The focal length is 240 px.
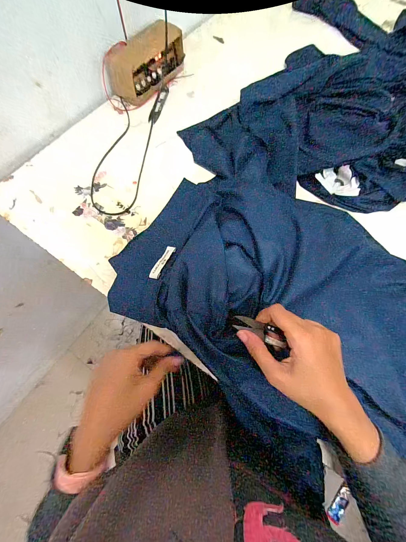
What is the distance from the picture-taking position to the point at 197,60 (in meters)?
0.607

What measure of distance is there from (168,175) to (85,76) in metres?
0.273

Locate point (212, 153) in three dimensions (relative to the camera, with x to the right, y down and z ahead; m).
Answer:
(0.019, -0.246, 0.495)

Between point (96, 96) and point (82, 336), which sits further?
point (82, 336)

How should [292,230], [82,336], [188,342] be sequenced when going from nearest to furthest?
[188,342] → [292,230] → [82,336]

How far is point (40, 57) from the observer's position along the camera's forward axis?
0.426 meters

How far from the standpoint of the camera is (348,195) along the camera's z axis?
0.455 meters

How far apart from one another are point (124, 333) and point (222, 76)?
103.3cm

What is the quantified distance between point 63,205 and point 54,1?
13.10 inches

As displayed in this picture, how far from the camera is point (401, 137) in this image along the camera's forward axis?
0.488 m

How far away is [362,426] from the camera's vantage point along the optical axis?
0.816 ft

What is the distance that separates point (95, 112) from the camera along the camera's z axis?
1.781ft

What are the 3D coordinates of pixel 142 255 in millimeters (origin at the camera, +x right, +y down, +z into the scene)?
(-97, -25, 378)

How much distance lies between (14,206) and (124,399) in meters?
0.424

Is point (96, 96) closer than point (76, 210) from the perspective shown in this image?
No

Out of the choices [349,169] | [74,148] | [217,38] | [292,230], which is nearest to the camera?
[292,230]

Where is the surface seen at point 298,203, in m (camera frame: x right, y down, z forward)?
(0.170, -0.120, 0.419)

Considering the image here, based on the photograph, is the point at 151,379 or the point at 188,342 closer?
the point at 151,379

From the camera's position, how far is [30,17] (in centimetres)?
38.9

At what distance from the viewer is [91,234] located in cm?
44.2

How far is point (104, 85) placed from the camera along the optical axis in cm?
52.9

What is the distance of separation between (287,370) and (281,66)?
2.394ft

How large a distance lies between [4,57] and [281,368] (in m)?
0.638
